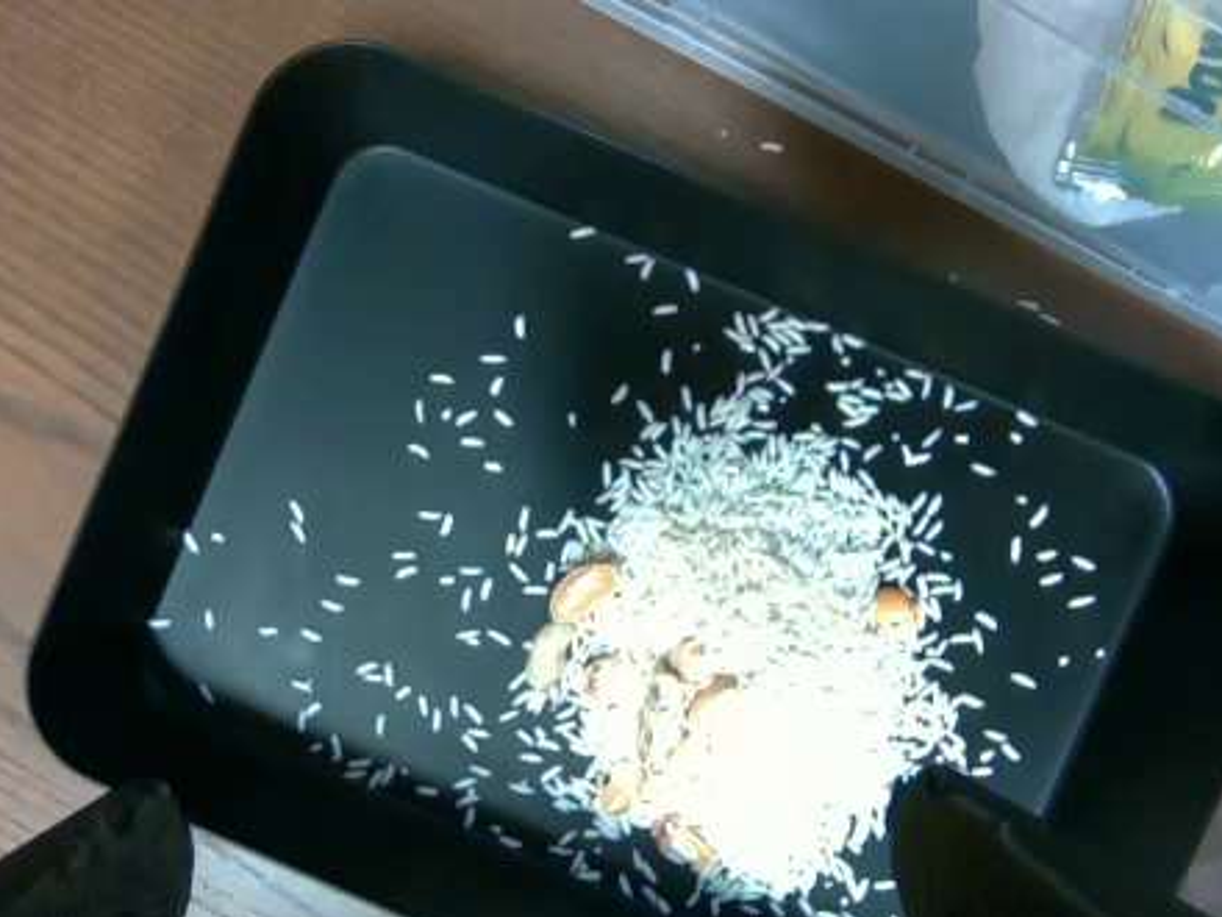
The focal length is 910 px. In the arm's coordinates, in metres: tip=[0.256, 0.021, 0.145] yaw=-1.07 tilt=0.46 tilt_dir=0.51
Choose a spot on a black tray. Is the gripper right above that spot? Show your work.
Black tray: pixel (406, 193)
Where the gripper would land: (527, 626)
Offset right in the image ≈ -0.035 m
Offset up in the image ≈ 0.118 m
Image right, in the arm's axes = (cos(yaw), sin(yaw)) = (cos(-1.07), sin(-1.07)) = (0.480, -0.877)
Image up, in the arm's axes = (-sin(yaw), cos(yaw)) = (0.877, 0.480)
Move = offset right * image right + offset up * image up = -0.035 * (0.480, -0.877) + 0.118 * (0.877, 0.480) = (0.087, 0.087) m
Goal = tip + move = (0.256, 0.021) + (0.087, 0.087) = (0.343, 0.108) m
Distance to move = sqrt(0.087^2 + 0.087^2) = 0.123 m
Lined up (within 0.02 m)? 0.123 >= 0.02, so no
